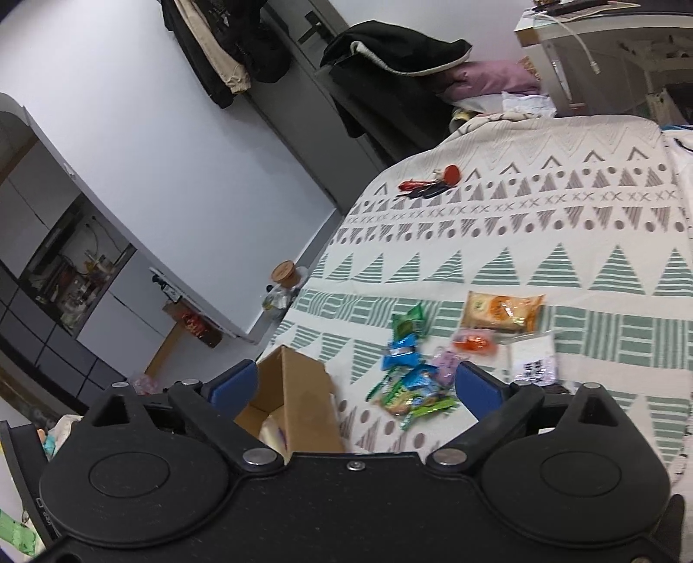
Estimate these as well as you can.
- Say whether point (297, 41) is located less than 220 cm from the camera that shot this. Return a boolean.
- True
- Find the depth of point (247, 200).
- It's about 153.6 cm away.
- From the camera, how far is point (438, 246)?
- 52.2 cm from the camera.
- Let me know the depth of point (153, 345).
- 223.0 cm, roughly.
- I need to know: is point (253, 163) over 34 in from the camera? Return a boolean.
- True
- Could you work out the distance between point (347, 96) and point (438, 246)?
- About 54.9 cm, straight-line.
